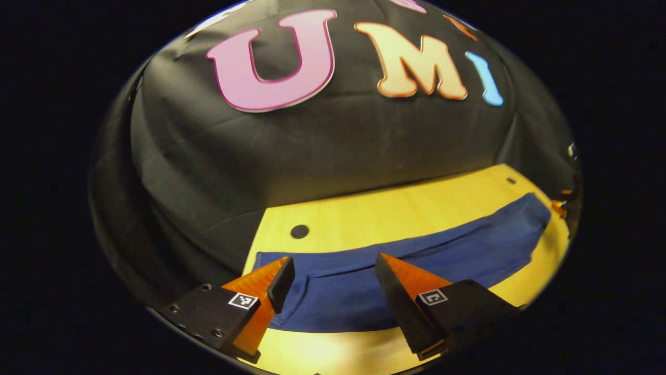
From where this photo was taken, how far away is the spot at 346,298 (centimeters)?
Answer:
19.0 cm
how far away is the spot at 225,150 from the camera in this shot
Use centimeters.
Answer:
32.5 cm
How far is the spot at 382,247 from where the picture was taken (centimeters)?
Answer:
26.4 cm
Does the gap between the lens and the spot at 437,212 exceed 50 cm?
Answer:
No
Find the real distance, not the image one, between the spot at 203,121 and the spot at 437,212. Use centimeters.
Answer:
57.5 cm
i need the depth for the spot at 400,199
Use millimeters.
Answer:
384 mm
